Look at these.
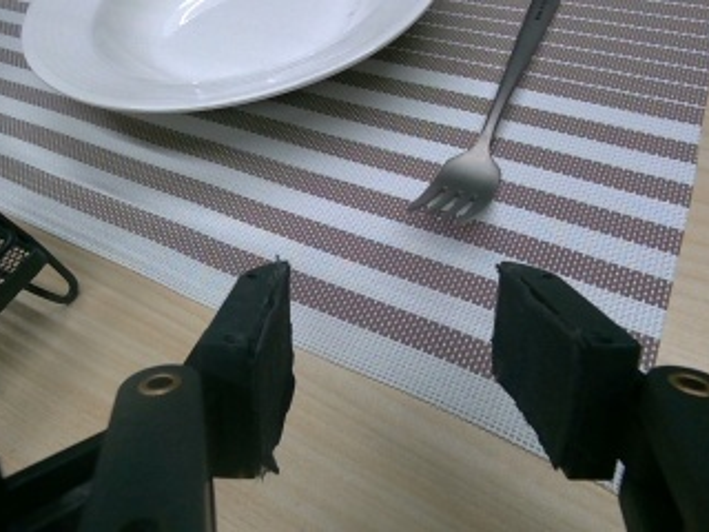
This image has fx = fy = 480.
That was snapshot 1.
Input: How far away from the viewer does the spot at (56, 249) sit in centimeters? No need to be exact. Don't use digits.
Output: Twenty centimetres.
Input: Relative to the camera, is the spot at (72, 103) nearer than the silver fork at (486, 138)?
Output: No.
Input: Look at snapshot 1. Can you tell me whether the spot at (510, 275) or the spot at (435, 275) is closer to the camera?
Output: The spot at (510, 275).
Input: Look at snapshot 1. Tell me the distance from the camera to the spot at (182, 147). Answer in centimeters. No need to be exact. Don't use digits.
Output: Twenty-two centimetres.
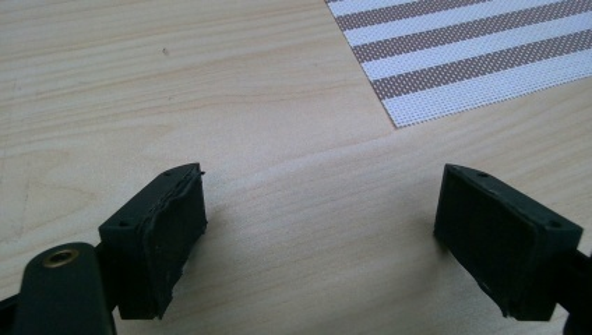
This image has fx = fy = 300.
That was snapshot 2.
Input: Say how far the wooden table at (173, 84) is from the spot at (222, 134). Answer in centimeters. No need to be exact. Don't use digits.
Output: Four centimetres.
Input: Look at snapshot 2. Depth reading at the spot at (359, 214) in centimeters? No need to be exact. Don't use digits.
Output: Ten centimetres.
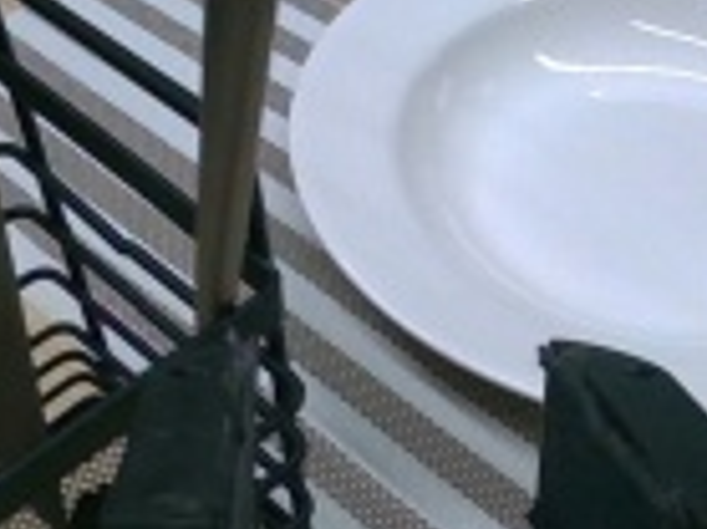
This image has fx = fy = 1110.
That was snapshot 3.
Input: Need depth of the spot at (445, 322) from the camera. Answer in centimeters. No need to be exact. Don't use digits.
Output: Twenty-six centimetres.
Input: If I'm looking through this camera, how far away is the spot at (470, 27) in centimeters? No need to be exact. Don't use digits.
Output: Thirty-five centimetres.
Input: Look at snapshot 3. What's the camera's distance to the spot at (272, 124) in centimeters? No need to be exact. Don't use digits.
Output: Thirty-six centimetres.
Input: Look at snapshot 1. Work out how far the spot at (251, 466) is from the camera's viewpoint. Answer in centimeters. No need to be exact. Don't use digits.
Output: Seven centimetres.
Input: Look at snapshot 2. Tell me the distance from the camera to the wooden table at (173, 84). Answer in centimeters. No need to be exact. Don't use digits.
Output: Thirteen centimetres.
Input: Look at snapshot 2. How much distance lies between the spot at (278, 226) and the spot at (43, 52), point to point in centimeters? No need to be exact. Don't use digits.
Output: Fourteen centimetres.
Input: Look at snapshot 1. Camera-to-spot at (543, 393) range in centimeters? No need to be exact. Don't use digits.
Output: Eight centimetres.
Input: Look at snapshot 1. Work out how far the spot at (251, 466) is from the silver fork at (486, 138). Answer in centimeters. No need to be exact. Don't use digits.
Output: Sixteen centimetres.
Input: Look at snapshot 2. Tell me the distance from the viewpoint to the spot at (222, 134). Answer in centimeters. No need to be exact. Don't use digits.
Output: Twelve centimetres.
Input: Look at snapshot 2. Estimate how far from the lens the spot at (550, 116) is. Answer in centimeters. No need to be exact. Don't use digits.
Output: Twelve centimetres.
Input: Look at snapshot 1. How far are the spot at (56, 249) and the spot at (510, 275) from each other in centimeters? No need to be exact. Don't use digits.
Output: Eighteen centimetres.
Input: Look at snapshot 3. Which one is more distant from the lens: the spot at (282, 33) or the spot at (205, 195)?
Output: The spot at (282, 33).
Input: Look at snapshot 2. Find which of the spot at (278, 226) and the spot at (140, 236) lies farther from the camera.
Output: The spot at (278, 226).
